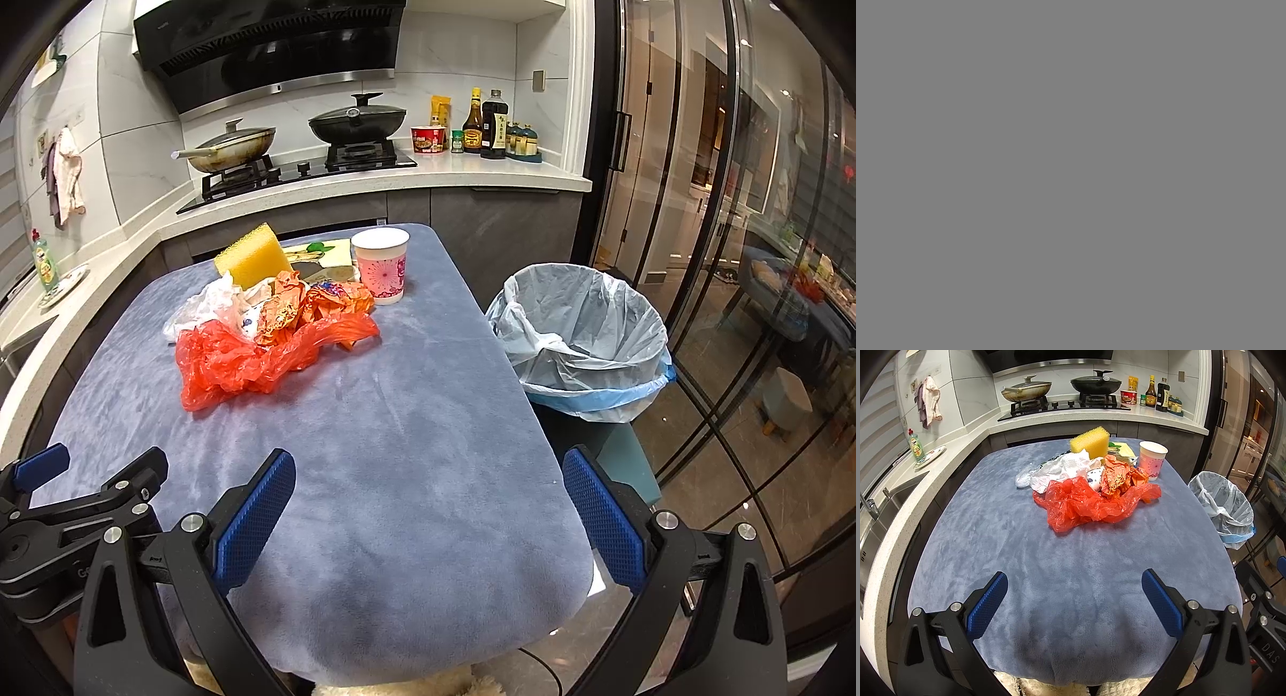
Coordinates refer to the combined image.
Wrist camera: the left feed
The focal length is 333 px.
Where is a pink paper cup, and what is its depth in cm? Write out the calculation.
Pixel: (381, 265)
Edges: (355, 263), (405, 268)
Size in the image = √((405 − 355)² + (268 − 263)²) = 50 px
True size ≈ 6.1 cm
Depth = focal length × true size / size in the image = 333 × 6.1 / 50 = 40.6 cm
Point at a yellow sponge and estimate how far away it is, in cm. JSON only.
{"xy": [251, 257], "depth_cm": 31.4}
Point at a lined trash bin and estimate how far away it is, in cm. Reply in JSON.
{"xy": [582, 337], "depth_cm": 55.5}
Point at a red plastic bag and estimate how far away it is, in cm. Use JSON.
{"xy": [242, 358], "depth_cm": 29.0}
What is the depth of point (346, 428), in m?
0.279
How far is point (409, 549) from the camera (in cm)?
20.3
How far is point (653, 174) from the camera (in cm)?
68.9
